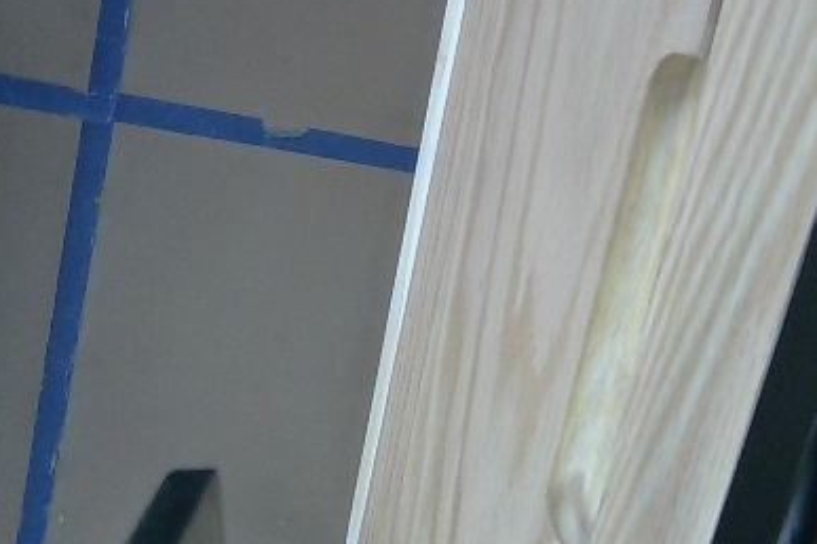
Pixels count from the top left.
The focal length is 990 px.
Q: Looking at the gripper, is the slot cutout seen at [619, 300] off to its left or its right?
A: right
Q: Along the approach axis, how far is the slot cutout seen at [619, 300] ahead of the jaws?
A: about 8.2 cm
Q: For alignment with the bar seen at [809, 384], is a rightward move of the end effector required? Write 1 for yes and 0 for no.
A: 1
